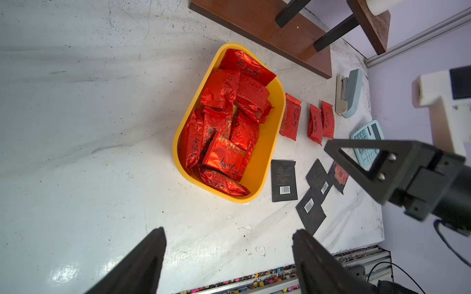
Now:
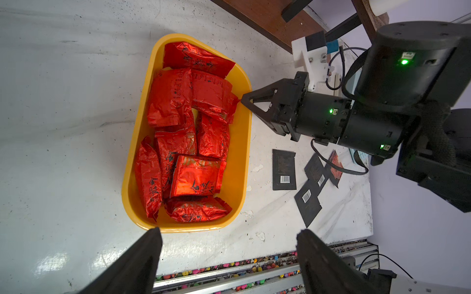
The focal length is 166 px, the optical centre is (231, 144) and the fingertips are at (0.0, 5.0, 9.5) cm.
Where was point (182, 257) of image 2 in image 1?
[179, 277]
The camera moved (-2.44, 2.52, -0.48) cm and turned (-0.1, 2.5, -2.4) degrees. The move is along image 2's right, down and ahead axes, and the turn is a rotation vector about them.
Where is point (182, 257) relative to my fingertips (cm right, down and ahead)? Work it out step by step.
Match in image 1: (179, 277)
Lens distortion: small
With the camera's turn undone = (179, 277) rotated by (0.1, -2.5, 2.4) degrees = (165, 276)
Disparity in y = 276 - 257 = 19 px
Pixels from centre = 276 - 144 = 132 px
Depth = (focal length × move down - pixels from centre × move ahead) / disparity = (166 × 2.52 - 132 × (-0.48)) / 19 = (418.32 - (-63.36)) / 19 = 481.68 / 19 = 25.4 cm
Right of the camera ≈ -7.4 cm
Down from the camera ≈ 16.3 cm
Offset = (right, down, depth) - fingertips = (-7.4, 16.3, 25.4) - (0.0, 5.0, 9.5) = (-7.4, 11.3, 15.9) cm
Would closing now pinch that exact spot? no
